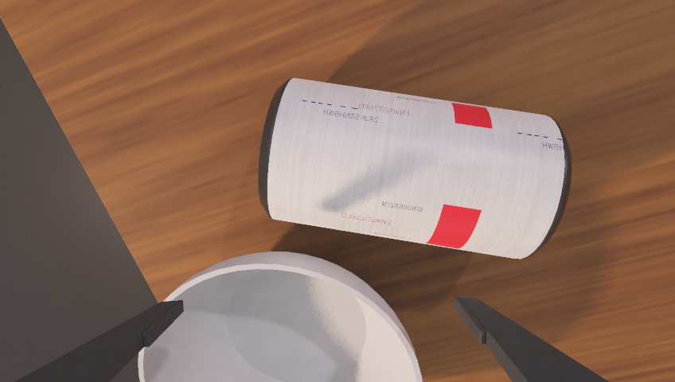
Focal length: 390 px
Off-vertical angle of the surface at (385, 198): 80°
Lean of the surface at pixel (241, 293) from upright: 90°
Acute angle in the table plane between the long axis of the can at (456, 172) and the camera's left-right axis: 8°
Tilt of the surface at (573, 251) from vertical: 90°
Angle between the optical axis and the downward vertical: 19°
